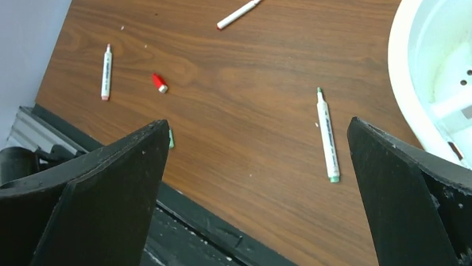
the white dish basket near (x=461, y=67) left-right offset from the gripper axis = right 199 mm
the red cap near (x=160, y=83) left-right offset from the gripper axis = left 164 mm
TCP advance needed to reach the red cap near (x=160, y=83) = 250 mm
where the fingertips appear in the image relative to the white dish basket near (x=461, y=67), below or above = below
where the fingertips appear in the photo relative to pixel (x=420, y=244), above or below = above
